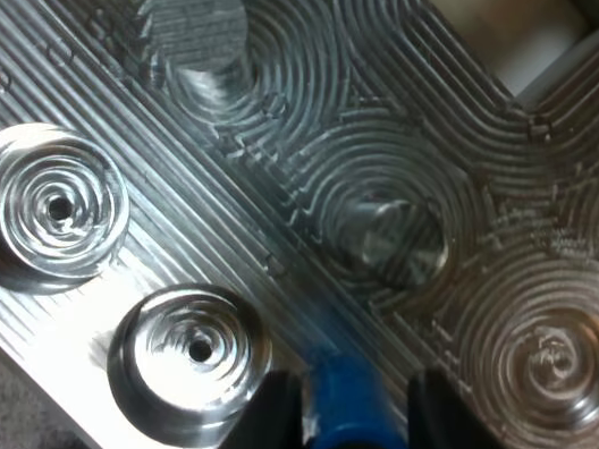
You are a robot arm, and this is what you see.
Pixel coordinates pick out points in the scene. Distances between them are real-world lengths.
Q: Distance from pixel <293, 137> to pixel <99, 366>?
A: About 0.073 m.
Q: Find the depth of pixel <219, 378>.
A: About 0.176 m.
Q: Could you tell me how far apart pixel <217, 85> and pixel <288, 271> really are?
A: About 0.049 m.
Q: Find the real distance, not the image one, between pixel <496, 252> and pixel <219, 378>.
A: About 0.077 m.
